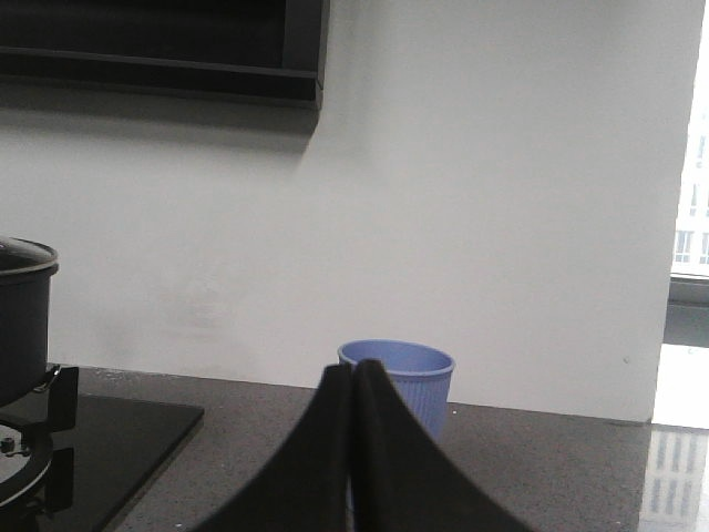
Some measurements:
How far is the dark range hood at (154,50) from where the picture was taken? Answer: 53.7 cm
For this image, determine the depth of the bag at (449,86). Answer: Not in frame
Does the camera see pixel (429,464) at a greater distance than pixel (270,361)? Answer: Nope
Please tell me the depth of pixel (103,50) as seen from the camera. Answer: 53.5 cm
